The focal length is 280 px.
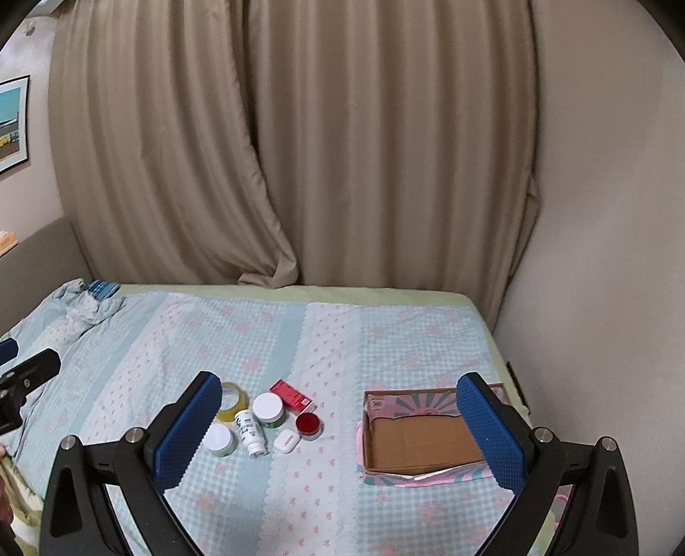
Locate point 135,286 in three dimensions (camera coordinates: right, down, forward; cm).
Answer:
(-96.0, 2.2, 102.2)

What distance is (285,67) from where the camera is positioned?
0.68m

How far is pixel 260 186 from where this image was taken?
802 mm

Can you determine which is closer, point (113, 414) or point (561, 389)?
point (113, 414)

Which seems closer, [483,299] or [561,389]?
[561,389]

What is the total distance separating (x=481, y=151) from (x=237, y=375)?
990 mm

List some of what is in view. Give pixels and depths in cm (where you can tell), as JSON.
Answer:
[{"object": "red-lidded jar", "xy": [309, 426], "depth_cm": 50.9}, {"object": "wall", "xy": [608, 214]}, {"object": "yellow tape roll", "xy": [234, 402], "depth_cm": 58.1}, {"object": "white tube", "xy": [250, 433], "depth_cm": 48.1}, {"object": "white case", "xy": [286, 440], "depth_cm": 49.7}, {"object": "red box", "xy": [291, 395], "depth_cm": 57.1}]

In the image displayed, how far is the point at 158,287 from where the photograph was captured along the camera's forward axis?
3.292ft

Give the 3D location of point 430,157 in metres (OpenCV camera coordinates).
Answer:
(0.281, -0.390, 0.793)

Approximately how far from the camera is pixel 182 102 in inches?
27.25

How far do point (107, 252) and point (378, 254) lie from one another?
1.28 m

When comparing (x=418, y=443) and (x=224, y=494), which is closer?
(x=224, y=494)

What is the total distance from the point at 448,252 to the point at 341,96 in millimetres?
678

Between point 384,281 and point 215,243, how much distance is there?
664 mm

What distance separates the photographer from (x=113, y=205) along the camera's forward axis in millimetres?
879

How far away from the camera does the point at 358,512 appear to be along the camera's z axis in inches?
14.50

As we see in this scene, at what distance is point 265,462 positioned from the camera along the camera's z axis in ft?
1.50

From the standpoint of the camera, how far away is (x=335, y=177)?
2.826 feet
